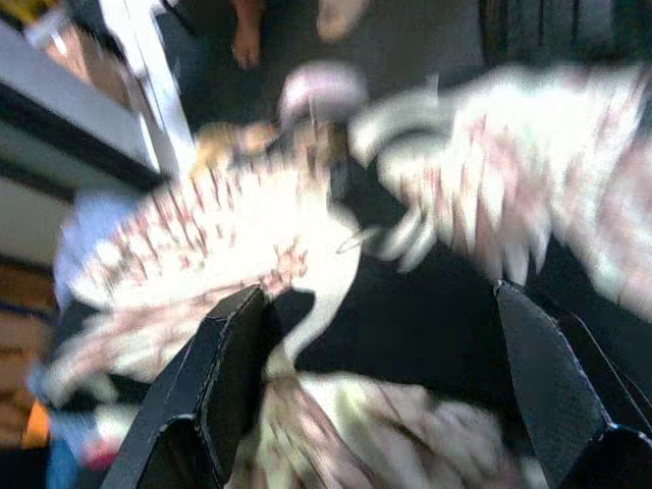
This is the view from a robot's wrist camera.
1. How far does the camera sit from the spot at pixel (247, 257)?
12.5 cm
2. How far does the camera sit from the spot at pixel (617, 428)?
6.4 cm
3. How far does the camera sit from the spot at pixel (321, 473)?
9.1 cm
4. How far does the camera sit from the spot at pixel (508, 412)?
9.7 cm
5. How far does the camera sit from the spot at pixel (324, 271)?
11.3 cm
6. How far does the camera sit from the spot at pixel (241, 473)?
9.4 cm
